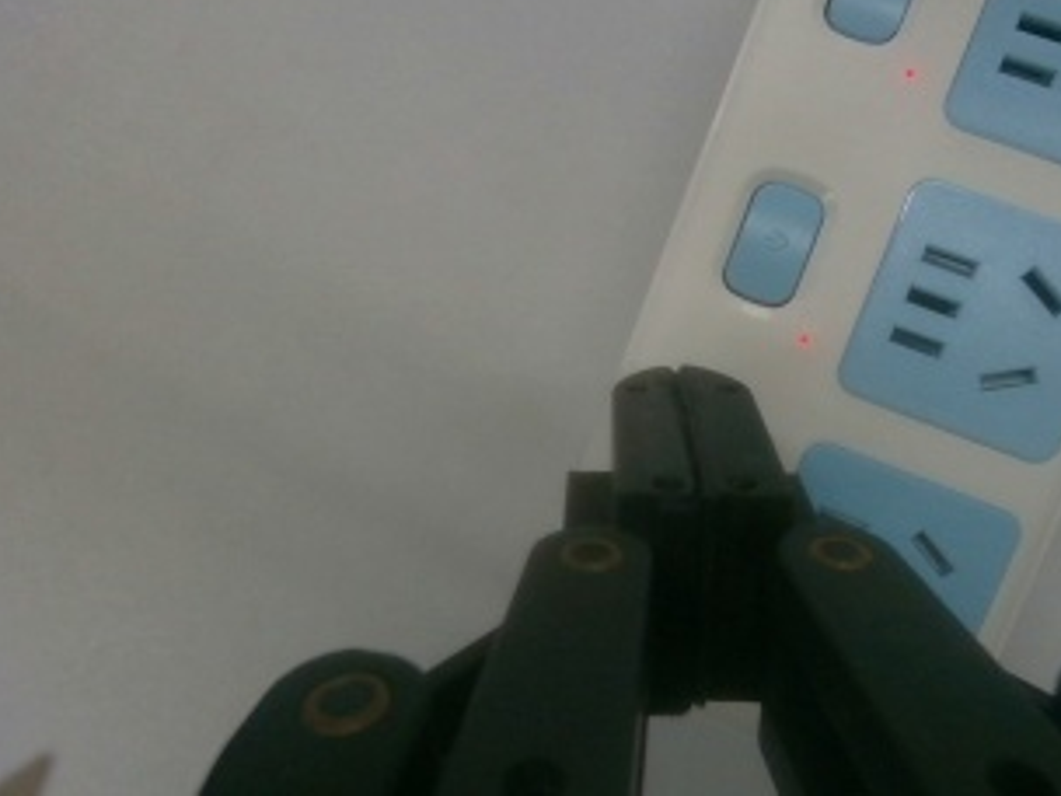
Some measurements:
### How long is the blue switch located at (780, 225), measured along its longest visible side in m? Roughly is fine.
0.02m

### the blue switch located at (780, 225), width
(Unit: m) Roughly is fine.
0.01m

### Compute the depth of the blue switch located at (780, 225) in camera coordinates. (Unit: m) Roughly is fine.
0.12m

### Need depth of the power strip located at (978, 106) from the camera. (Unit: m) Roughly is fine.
0.11m

